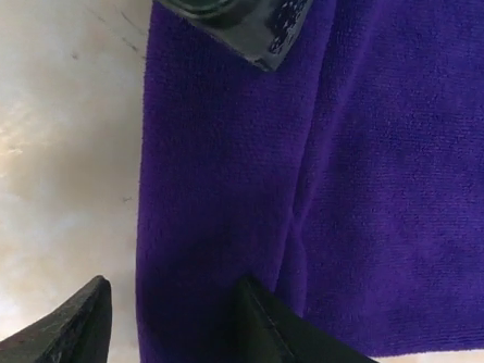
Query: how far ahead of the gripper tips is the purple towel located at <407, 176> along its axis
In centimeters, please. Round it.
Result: 3 cm
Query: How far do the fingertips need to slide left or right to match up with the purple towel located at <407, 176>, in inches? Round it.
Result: right by 3 in
